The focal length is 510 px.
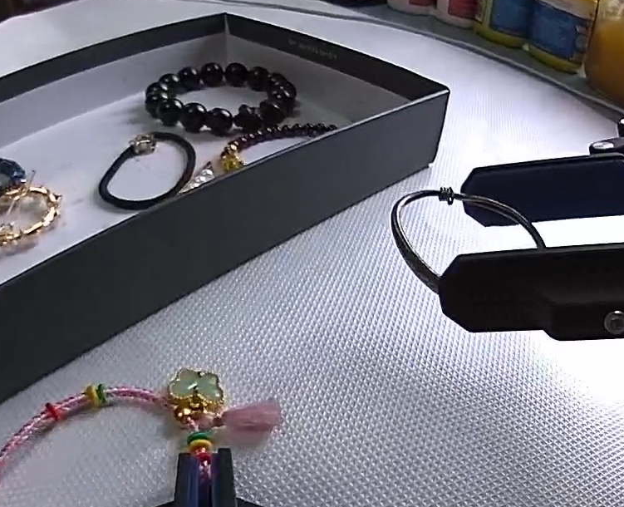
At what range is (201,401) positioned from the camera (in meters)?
0.13

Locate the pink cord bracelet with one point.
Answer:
[8, 469]

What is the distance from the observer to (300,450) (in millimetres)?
130

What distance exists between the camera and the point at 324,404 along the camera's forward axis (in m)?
0.14

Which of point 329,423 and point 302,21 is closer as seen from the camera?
point 329,423

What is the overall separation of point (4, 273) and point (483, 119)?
28.7 cm

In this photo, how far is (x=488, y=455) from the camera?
0.14 metres

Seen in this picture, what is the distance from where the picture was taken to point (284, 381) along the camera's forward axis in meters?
0.15

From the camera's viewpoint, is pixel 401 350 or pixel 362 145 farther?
pixel 362 145

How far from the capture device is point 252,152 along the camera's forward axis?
240 millimetres

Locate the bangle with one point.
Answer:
(415,228)

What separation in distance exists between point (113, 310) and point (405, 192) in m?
0.14

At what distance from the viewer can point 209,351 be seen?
0.500 feet

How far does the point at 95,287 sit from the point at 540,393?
143 mm

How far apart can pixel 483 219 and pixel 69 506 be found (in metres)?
0.14

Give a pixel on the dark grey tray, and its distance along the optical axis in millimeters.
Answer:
(75,286), 128 millimeters

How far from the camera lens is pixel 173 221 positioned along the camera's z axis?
145mm

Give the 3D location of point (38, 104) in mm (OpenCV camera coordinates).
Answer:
(-145, -89, 247)

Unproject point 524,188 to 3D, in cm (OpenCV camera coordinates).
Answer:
(6.4, -2.1, 14.3)

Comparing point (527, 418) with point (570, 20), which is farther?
point (570, 20)
